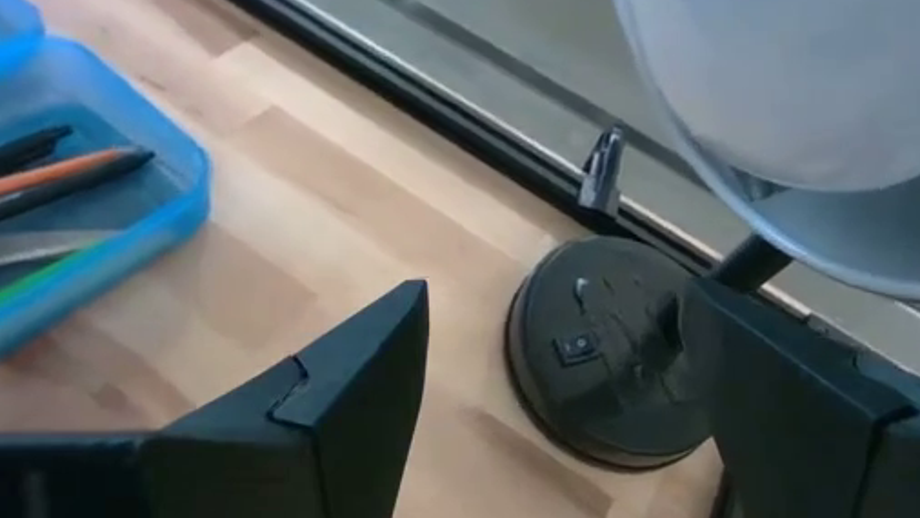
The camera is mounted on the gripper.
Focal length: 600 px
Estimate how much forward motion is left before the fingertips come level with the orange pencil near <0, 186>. Around 17.1 cm
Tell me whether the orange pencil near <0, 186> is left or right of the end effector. Left
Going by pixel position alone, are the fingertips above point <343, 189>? No
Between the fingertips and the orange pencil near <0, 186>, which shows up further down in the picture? The fingertips
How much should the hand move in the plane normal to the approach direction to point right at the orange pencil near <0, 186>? Left 25.7 cm, down 3.2 cm
